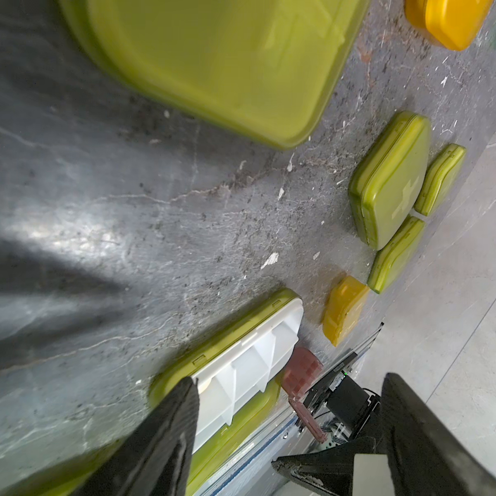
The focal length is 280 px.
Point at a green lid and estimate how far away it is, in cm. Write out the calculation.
Location: (394, 257)
Endpoints: (372, 289), (418, 219)
Size in the image = sqrt((418 - 372)^2 + (289 - 219)^2) = 84 px
True size ≈ 10.1 cm
Depth = focal length * true size / size in the image = 280 * 10.1 / 84 = 33.7 cm
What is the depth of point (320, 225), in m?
0.176
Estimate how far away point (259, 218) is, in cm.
12.5
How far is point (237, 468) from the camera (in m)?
0.308
